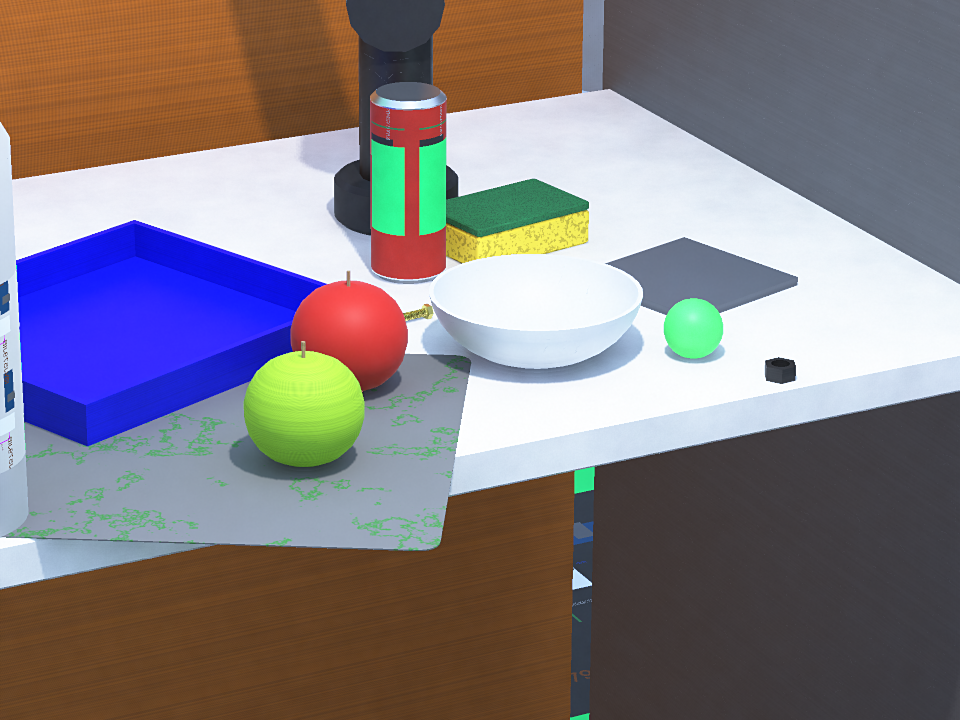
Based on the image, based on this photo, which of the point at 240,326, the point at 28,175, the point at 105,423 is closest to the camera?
the point at 105,423

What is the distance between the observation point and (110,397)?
81.47 inches

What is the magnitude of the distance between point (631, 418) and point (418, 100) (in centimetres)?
30.7

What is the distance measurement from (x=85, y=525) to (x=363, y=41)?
0.564 m

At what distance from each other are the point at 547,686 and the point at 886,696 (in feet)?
1.907

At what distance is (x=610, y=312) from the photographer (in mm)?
2232

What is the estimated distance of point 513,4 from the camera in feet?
9.125

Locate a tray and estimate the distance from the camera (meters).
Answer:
(144,327), 2.243 meters

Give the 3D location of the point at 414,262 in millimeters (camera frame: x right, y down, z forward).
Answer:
(-46, -68, 2323)

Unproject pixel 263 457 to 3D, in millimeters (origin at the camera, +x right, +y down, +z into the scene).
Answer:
(-134, 60, 2051)

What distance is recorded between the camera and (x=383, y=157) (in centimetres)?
229.9

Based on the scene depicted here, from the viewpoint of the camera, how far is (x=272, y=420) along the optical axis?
200.3 centimetres

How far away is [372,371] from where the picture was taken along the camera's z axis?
211.9 cm

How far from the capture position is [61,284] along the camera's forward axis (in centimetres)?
231.7

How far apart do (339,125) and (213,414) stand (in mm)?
673

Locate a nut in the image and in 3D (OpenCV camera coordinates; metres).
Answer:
(780, 370), at (0.196, 0.007, 2.164)

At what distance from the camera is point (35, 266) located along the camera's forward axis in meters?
2.297

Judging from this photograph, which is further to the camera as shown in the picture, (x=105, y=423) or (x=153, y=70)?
(x=153, y=70)

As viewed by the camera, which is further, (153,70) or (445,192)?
(153,70)
